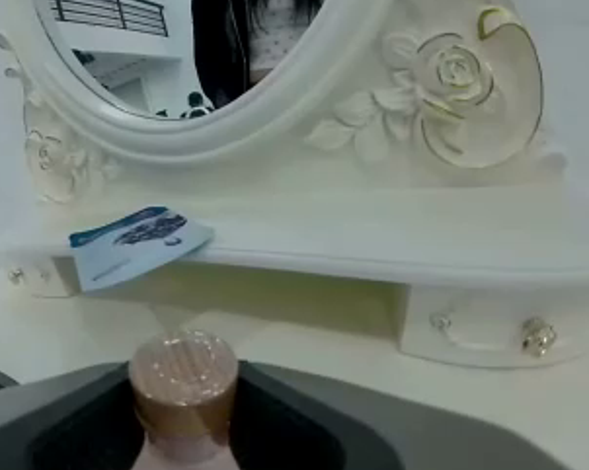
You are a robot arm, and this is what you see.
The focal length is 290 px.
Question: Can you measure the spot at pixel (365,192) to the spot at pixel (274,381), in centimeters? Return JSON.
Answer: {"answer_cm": 23.0}

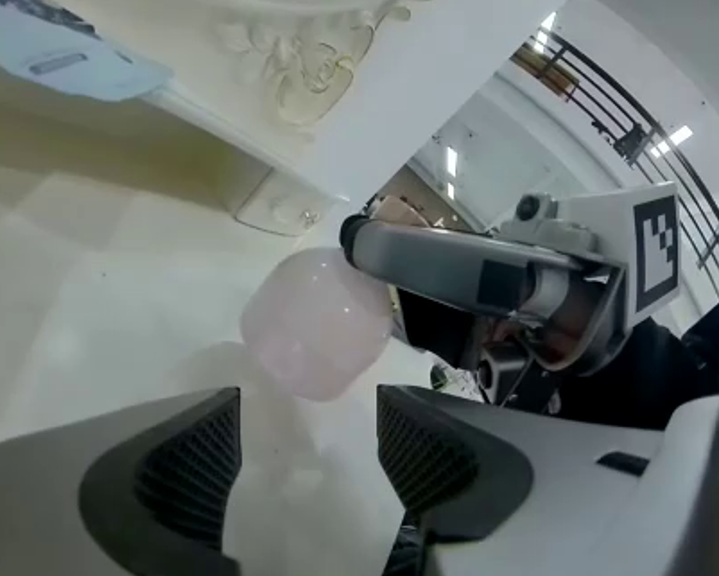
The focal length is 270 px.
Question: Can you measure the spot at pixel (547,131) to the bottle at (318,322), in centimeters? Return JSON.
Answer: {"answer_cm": 313.2}

